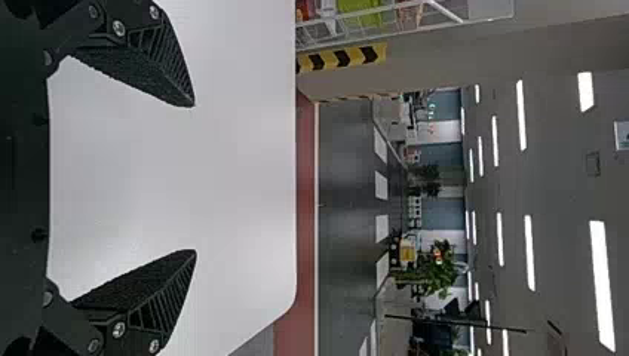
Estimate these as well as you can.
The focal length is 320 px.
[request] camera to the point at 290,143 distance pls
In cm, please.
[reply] The distance from the camera to the point at 290,143 is 59.5 centimeters.
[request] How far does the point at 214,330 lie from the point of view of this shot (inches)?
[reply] The point at 214,330 has a depth from the camera of 14.7 inches.
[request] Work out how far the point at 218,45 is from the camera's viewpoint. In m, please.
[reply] The range from the camera to the point at 218,45 is 0.397 meters.
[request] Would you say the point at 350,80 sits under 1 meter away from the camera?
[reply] nope
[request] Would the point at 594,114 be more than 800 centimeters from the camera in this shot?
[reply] nope
